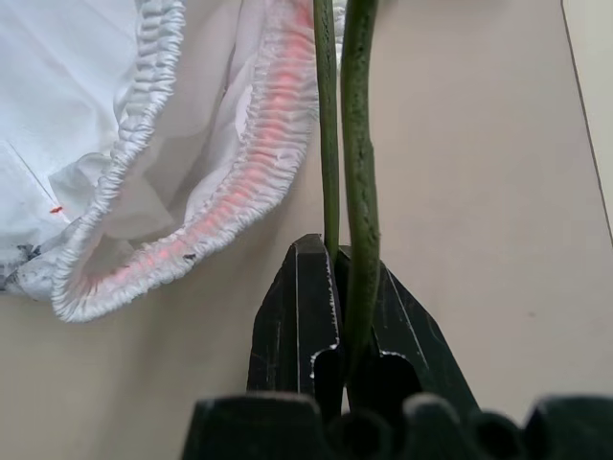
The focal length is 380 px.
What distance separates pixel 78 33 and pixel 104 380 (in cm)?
12.8

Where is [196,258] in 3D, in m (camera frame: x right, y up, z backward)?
(-0.028, -0.008, -0.101)

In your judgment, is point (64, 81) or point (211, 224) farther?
point (64, 81)

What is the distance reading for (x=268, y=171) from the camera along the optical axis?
0.101 m

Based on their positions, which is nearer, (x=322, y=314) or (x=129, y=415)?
(x=322, y=314)

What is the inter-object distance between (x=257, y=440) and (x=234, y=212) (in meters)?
0.062

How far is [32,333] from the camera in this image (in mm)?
125

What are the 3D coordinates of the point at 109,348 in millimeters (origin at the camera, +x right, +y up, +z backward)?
(-67, -43, -132)

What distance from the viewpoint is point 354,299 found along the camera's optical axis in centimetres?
6.3

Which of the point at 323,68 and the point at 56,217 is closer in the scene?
the point at 323,68

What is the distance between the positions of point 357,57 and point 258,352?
0.048 m

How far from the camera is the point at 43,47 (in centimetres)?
13.8

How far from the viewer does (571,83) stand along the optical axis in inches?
8.69

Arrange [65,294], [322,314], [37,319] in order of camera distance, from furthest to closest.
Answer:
[37,319] → [65,294] → [322,314]

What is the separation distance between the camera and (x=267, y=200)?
9.9 centimetres

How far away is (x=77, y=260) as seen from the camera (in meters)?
0.092

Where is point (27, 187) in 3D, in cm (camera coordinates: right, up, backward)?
(-9.6, 1.4, -13.2)

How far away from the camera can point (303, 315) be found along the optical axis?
64 millimetres

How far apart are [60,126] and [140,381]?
9.9 cm

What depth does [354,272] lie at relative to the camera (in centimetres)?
6.2

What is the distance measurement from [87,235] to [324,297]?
0.203 ft

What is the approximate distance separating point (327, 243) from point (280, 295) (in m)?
0.022

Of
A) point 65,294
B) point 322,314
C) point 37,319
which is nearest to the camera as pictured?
point 322,314
